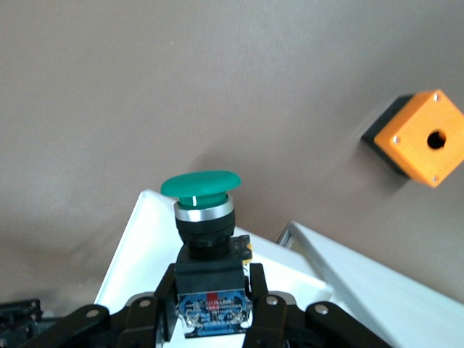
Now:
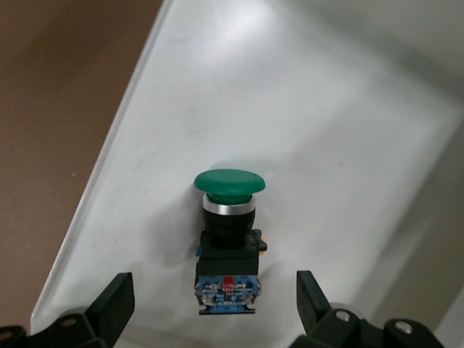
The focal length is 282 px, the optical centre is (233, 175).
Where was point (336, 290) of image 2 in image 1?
out of view
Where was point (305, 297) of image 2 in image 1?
on the gripper
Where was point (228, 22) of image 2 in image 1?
[158, 233]
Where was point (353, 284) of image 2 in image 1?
out of view
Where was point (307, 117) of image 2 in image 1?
hidden
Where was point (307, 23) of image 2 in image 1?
hidden
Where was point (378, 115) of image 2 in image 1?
hidden
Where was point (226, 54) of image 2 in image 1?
[158, 250]
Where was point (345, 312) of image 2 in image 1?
on the gripper
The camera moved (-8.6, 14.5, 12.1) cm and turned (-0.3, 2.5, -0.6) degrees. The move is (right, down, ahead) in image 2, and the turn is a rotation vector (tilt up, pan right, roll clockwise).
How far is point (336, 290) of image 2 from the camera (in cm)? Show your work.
Match in image 1: out of view, so can't triangulate
Depth by eye ≈ 19.2 cm
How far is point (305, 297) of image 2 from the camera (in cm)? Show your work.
Match in image 1: it moves with the camera, so can't triangulate
Depth by eye ≈ 13.1 cm
